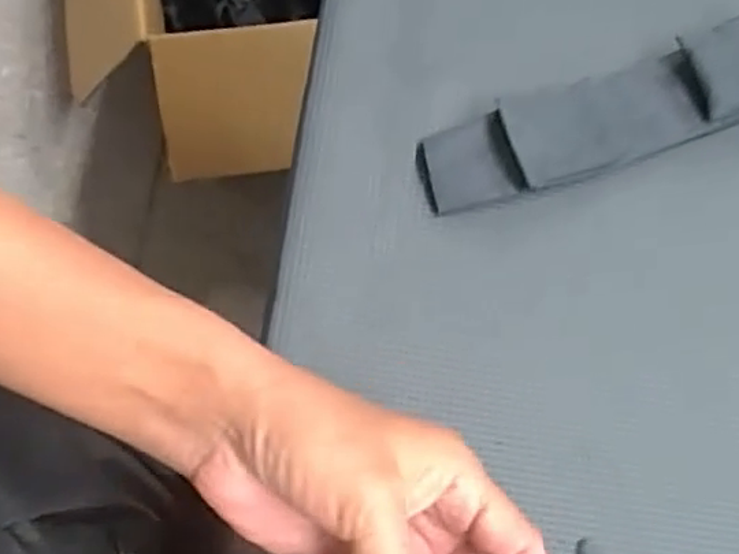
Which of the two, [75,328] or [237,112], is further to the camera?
[237,112]

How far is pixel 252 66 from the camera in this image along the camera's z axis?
101.3 centimetres

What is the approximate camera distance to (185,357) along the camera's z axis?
254mm

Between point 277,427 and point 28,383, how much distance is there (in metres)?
0.087

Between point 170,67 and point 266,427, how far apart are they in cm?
86.5

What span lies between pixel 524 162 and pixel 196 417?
0.610ft

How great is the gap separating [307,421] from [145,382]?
2.15 inches

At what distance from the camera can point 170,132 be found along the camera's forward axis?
1.041m

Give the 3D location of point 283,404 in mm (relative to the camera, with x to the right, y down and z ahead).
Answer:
(-26, 39, 245)

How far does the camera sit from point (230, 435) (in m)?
0.251

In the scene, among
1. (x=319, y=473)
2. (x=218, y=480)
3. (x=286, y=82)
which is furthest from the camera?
(x=286, y=82)

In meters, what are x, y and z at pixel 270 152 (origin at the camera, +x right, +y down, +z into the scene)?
(-0.124, -0.156, 1.029)

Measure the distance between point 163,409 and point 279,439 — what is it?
0.042 meters

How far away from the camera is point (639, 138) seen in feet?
1.215

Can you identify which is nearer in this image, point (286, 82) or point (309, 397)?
point (309, 397)

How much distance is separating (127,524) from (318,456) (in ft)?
0.610

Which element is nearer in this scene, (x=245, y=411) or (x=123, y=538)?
(x=245, y=411)

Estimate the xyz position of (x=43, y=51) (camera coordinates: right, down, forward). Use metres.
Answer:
(-0.602, -0.416, 1.544)

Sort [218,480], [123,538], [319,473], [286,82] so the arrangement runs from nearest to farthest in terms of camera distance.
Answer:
[319,473]
[218,480]
[123,538]
[286,82]

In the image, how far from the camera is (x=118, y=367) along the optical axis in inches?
10.00

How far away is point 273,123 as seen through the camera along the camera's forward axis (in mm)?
1022

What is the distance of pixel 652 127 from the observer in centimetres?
37.3

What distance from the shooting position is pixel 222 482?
0.835ft
